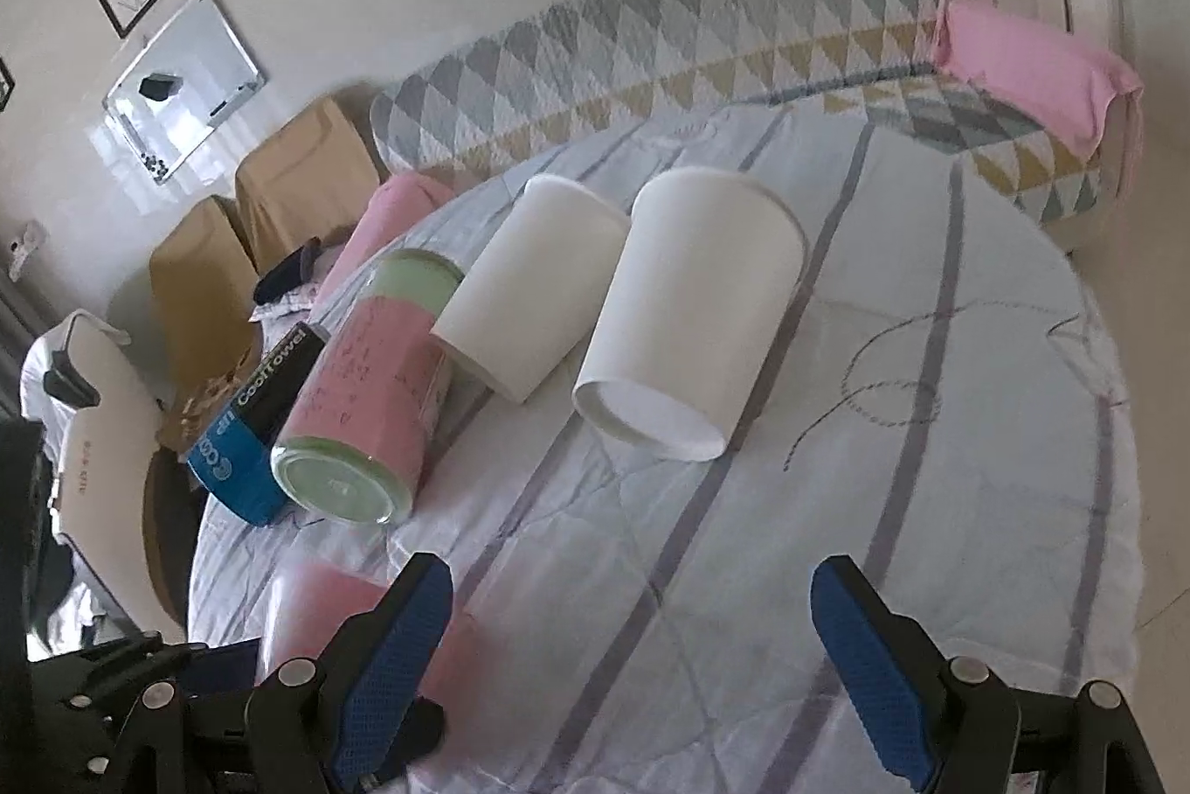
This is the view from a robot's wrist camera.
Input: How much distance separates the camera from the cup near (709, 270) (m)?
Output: 0.163 meters
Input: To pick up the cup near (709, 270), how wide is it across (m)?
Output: 0.056 meters
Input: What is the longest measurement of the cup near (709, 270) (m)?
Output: 0.102 meters
